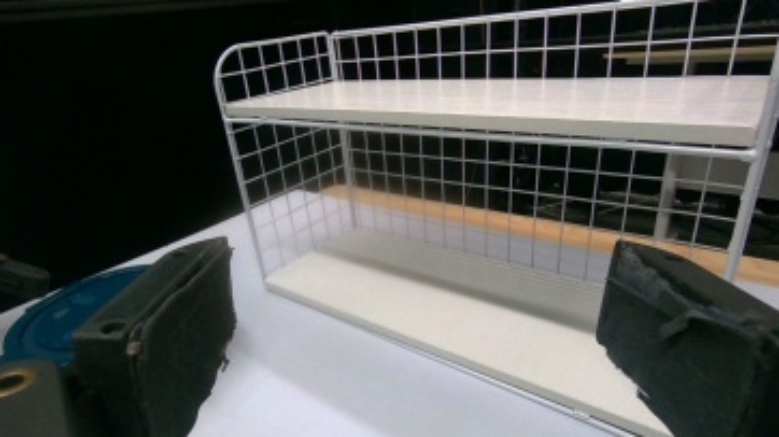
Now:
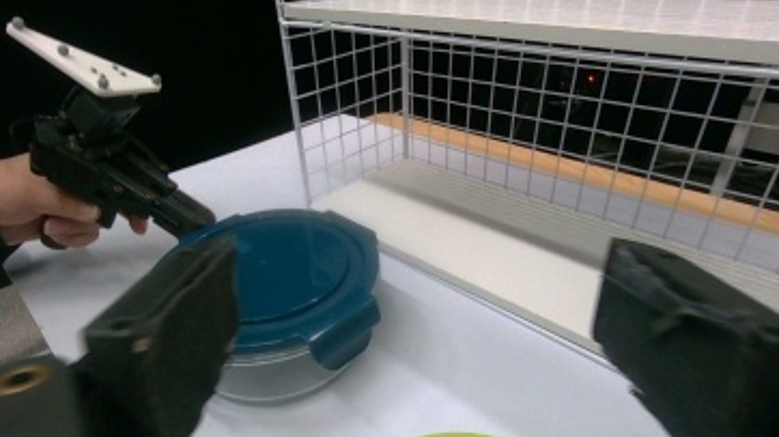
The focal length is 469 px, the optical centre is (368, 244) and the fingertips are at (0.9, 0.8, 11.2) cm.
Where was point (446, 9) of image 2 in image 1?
[375, 102]
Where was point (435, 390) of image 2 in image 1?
out of view
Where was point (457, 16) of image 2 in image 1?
[386, 109]
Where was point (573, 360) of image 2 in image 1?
[524, 406]
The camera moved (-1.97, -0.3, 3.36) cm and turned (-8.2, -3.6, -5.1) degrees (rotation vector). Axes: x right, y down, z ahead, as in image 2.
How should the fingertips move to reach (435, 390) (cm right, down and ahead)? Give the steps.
Match in image 1: out of view, so can't triangulate
Depth by eye ≈ 29.4 cm
Right of the camera = (x - centre x) * depth / focal length = (435 - 368) * 29.4 / 469 = 4.2 cm
Down from the camera = (y - centre y) * depth / focal length = (390 - 244) * 29.4 / 469 = 9.2 cm
From the fingertips = (right, down, depth) - fingertips = (4.2, 9.2, 29.4) - (0.9, 0.8, 11.2) = (3.3, 8.4, 18.2) cm
Would closing now pinch that exact spot? no
